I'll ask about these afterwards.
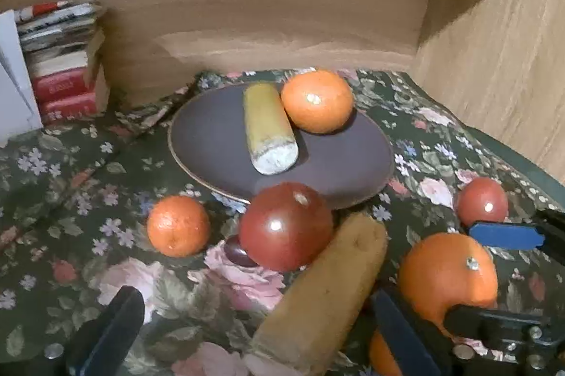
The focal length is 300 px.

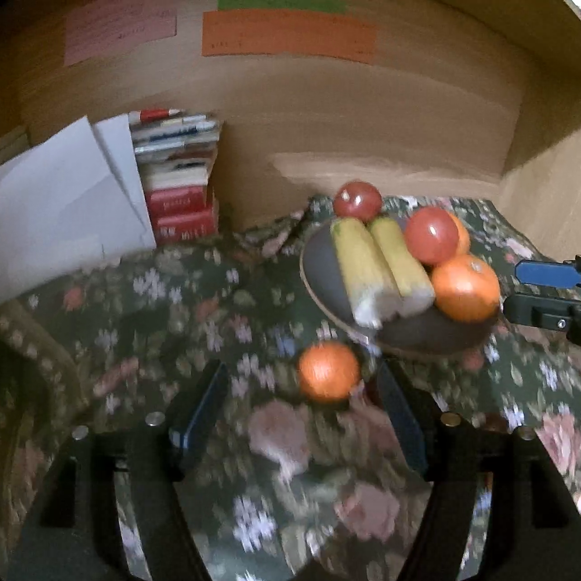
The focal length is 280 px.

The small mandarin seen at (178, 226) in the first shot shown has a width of 0.037 m.
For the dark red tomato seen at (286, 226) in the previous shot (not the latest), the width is 0.049 m.
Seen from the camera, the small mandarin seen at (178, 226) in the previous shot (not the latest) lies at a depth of 0.158 m.
